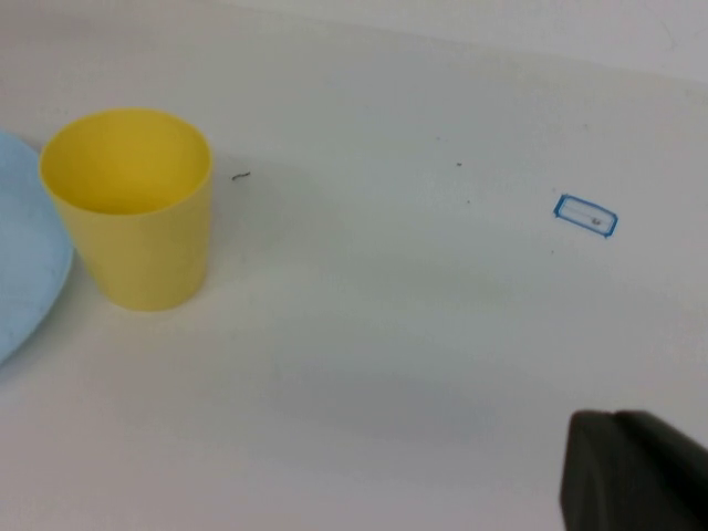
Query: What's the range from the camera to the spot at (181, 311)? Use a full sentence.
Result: Relative to the camera, the spot at (181, 311) sits at a depth of 14.5 in.
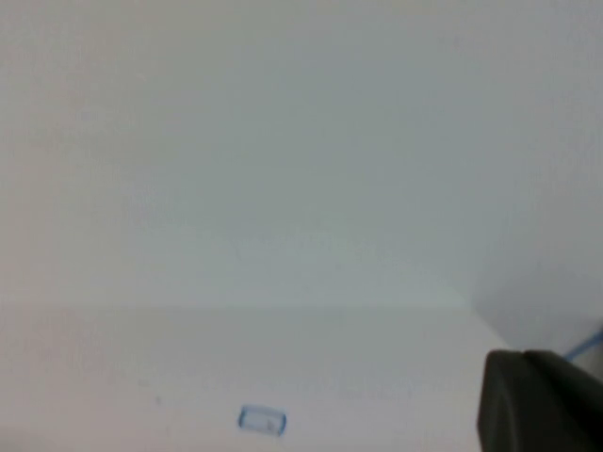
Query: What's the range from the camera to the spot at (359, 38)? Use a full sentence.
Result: Relative to the camera, the spot at (359, 38) sits at a depth of 21.9 in.
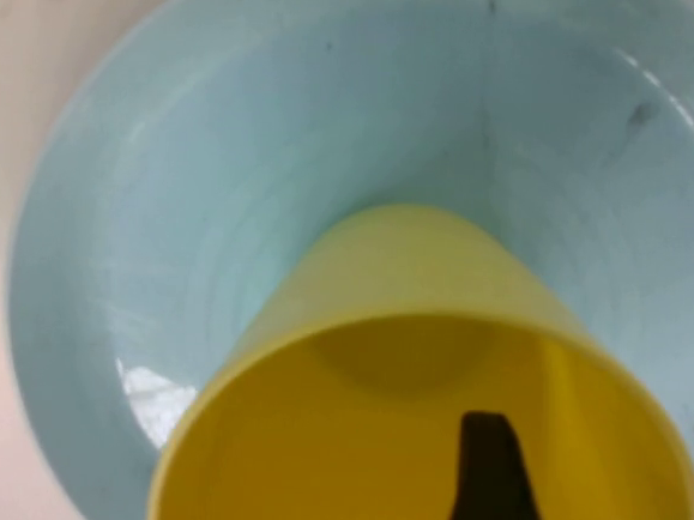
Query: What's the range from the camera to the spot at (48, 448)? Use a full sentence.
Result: Relative to the camera, the spot at (48, 448) sits at a depth of 7.7 in.
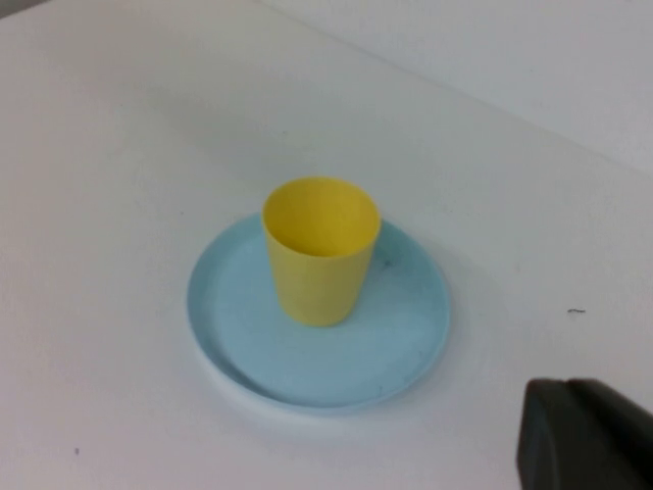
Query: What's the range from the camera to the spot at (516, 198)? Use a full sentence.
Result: Relative to the camera, the spot at (516, 198) sits at a depth of 20.9 in.
